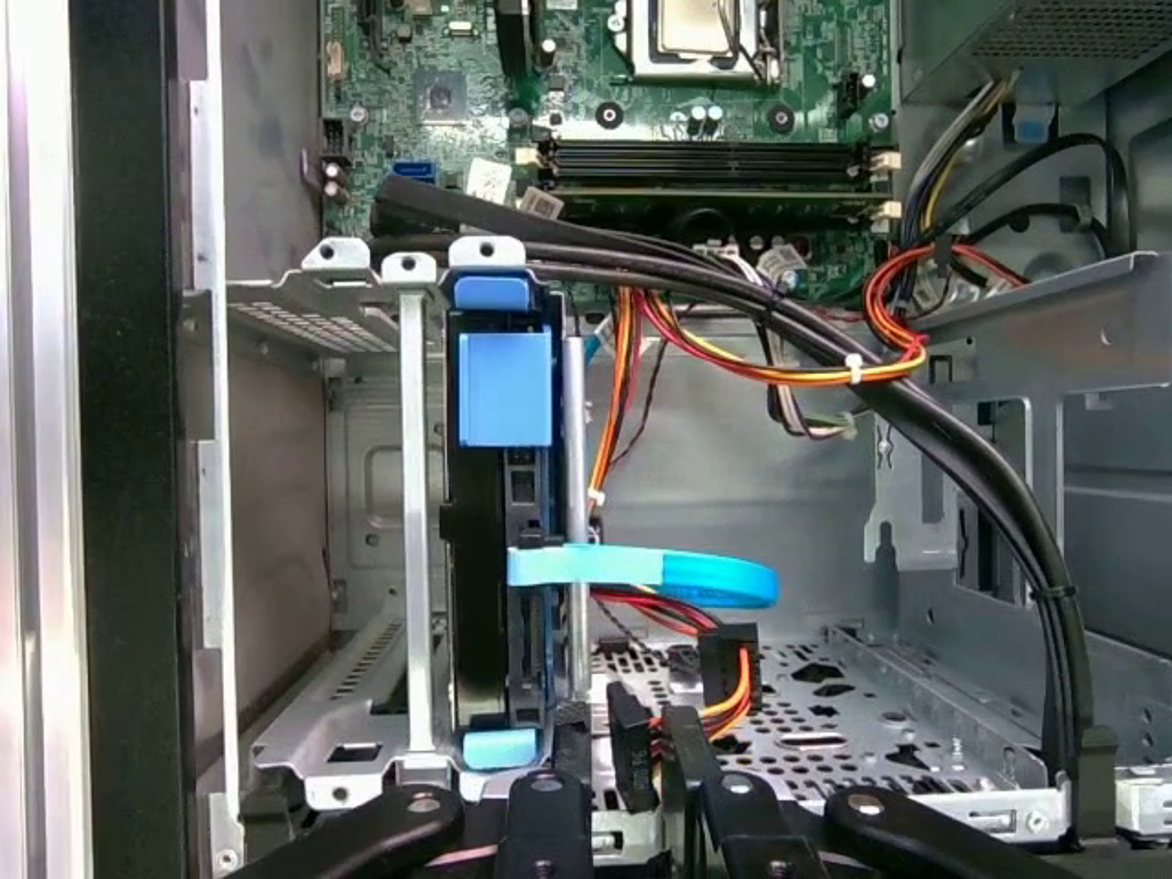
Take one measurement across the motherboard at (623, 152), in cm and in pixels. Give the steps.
Actual size ≈ 23.4 cm
Edge pixels: (321, 152), (889, 152)
Apparent size = 889 - 321 = 568 px
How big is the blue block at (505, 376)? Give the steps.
Actual size ≈ 2.5 cm
Edge pixels: (505, 334), (505, 445)
Apparent size = 445 - 334 = 111 px
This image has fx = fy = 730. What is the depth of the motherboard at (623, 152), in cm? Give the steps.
Distance = focal length * actual size / apparent size = 730 * 23.4 / 568 = 30.1 cm
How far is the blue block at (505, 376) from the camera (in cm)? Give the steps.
Distance = focal length * actual size / apparent size = 730 * 2.5 / 111 = 16.4 cm
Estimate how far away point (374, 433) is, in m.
0.314
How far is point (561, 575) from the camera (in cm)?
15.9
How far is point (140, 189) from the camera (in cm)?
14.4
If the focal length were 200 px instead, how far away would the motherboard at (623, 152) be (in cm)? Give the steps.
Distance = focal length * actual size / apparent size = 200 * 23.4 / 568 = 8.2 cm
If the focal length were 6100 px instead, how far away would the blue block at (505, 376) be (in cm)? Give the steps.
Distance = focal length * actual size / apparent size = 6100 * 2.5 / 111 = 137.4 cm
